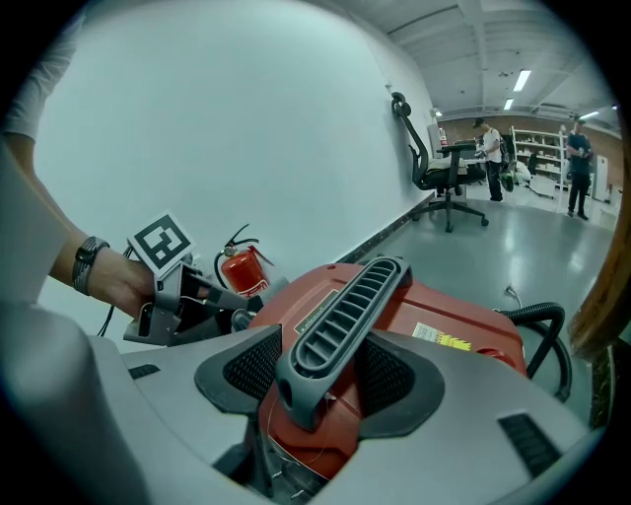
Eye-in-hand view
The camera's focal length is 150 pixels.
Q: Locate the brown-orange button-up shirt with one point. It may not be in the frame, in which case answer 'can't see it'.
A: can't see it
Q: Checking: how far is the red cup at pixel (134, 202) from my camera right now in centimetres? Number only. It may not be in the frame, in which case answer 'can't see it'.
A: can't see it
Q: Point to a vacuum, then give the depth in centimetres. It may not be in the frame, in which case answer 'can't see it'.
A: (449, 321), 9.4 cm
